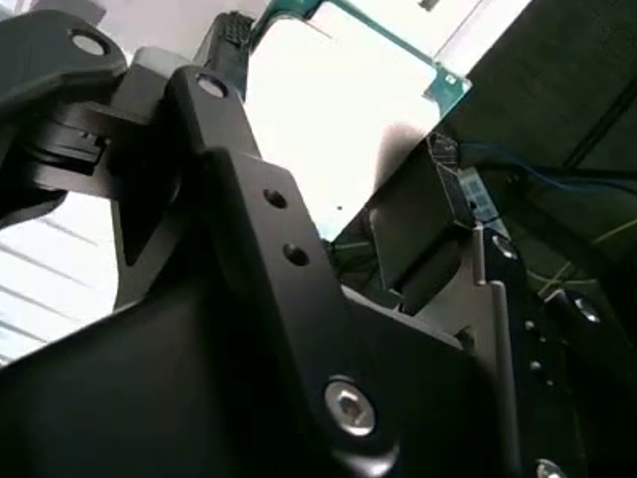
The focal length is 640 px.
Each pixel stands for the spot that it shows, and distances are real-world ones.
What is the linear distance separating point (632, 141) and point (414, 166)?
50.70 inches

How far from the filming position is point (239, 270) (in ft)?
0.27

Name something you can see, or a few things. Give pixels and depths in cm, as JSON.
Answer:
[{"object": "cpu", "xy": [358, 60], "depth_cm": 14.6}]

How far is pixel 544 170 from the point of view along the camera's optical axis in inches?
51.00

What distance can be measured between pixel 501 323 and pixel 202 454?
56 millimetres

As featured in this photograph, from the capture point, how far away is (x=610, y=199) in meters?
1.39

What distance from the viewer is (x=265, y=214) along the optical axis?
8.8cm

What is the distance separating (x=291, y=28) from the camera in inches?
5.43

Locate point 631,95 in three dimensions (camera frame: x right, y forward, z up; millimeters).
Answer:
(579, 1220, 266)

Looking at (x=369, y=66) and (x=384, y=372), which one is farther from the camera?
(x=369, y=66)

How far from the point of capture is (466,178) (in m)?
0.16

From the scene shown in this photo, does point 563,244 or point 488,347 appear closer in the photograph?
point 488,347

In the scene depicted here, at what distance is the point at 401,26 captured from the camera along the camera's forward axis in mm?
327

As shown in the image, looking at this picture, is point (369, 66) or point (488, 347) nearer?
point (488, 347)

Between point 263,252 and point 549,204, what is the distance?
1399 millimetres

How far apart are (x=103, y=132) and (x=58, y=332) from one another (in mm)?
420

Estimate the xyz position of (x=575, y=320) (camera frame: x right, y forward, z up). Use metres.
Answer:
(0.046, 0.118, -0.015)

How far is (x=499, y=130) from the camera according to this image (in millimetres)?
1266
